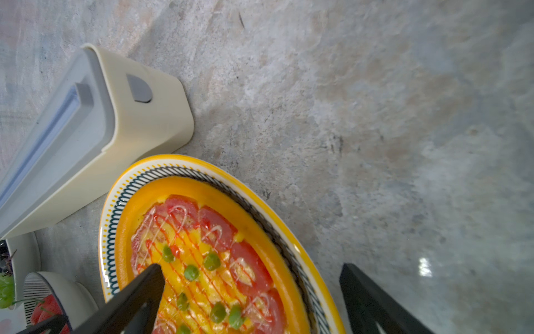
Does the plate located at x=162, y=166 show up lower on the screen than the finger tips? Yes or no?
No
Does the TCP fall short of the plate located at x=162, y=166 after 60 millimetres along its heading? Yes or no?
No
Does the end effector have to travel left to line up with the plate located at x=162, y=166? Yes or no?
Yes
